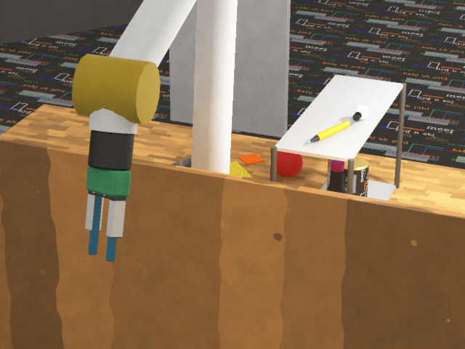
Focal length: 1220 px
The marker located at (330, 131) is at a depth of 2.7m.
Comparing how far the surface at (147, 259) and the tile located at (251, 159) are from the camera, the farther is the tile located at (251, 159).
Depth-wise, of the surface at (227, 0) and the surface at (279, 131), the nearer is the surface at (227, 0).
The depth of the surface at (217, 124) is 2.5m.
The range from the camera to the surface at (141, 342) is 2.5m.
